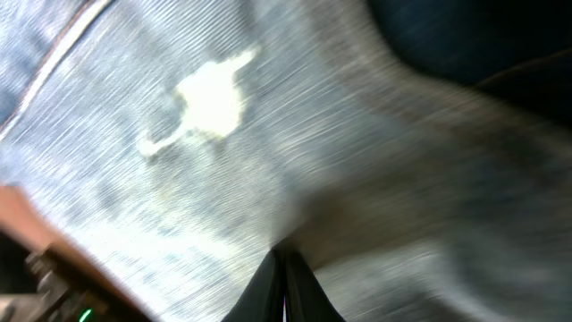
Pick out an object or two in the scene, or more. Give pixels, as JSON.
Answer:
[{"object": "denim", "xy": [180, 180]}]

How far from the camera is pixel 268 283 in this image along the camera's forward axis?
68 mm

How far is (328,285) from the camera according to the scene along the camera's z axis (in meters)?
0.110

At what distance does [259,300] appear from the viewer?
2.39 inches

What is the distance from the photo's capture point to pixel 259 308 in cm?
5.8

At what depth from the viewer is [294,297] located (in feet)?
0.206
